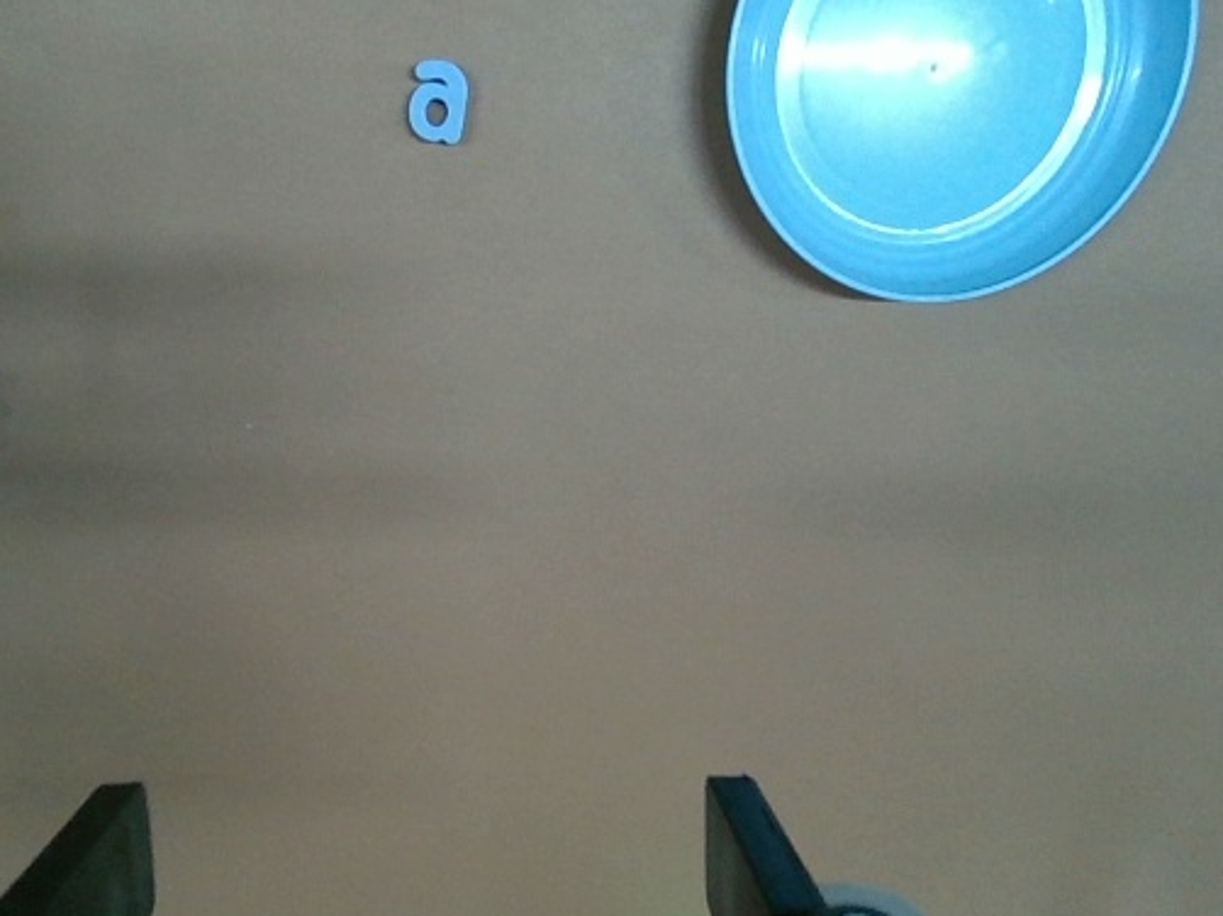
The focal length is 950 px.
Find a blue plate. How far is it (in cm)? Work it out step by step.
Pixel: (965, 32)
Endpoints: (727, 81), (1185, 81)
Size in pixels = 1185 - 727 = 458 px
True size ≈ 19.5 cm
Distance = focal length * true size / size in pixels = 950 * 19.5 / 458 = 40.4 cm
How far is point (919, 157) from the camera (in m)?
0.41
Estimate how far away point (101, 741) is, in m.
0.50
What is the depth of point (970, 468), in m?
0.47
